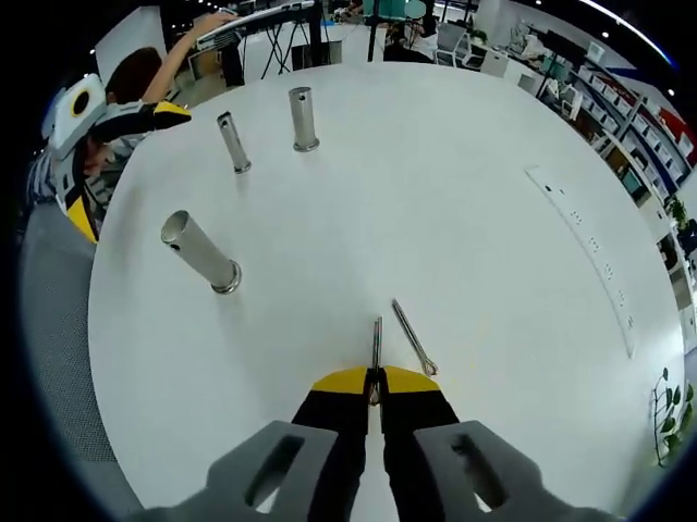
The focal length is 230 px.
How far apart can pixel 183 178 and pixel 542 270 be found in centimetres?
39.9

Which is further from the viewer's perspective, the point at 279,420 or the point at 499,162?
the point at 499,162

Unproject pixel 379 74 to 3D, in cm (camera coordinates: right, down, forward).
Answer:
(3.5, -39.5, 35.0)

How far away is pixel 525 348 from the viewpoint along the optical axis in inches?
5.33

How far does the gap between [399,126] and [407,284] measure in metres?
0.21

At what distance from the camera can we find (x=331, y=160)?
20.8 centimetres

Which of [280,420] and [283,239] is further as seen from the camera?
[283,239]

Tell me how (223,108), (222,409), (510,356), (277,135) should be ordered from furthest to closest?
(223,108), (277,135), (510,356), (222,409)

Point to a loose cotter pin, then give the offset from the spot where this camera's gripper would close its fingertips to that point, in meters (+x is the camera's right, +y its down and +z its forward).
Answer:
(414,338), offset (0.029, -0.015, 0.013)

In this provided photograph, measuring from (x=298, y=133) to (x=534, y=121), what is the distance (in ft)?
1.78

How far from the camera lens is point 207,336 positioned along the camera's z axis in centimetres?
12.9

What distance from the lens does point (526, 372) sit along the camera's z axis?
0.13 meters

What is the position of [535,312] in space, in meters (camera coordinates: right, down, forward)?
(0.143, 0.039, 0.148)

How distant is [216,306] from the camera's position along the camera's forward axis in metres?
0.14

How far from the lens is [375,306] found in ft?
0.48

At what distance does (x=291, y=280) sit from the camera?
5.98 inches

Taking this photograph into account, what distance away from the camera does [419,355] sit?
5.28 inches

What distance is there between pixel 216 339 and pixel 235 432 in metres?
0.07
